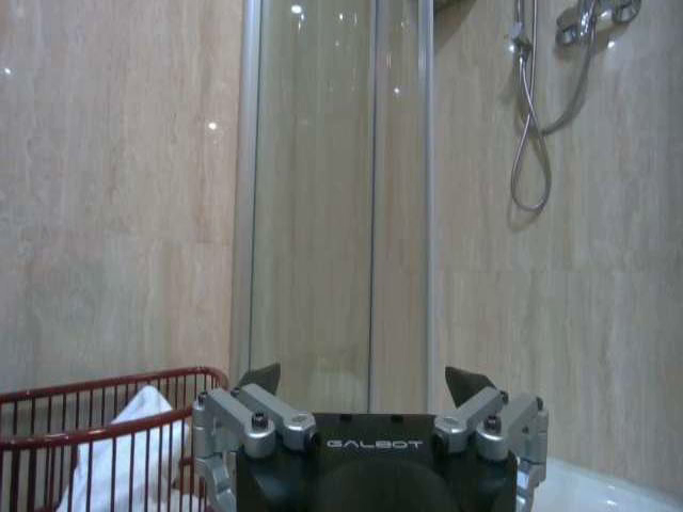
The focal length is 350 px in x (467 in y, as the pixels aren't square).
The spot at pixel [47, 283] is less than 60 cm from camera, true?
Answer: yes
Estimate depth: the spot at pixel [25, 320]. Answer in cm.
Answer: 42.2 cm
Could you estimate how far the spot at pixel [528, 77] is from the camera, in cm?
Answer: 64.3 cm
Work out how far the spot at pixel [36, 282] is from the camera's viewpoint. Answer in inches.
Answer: 16.9 in
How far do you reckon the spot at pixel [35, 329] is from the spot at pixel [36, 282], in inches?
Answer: 1.7 in
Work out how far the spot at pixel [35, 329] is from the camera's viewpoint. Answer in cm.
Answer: 42.7 cm
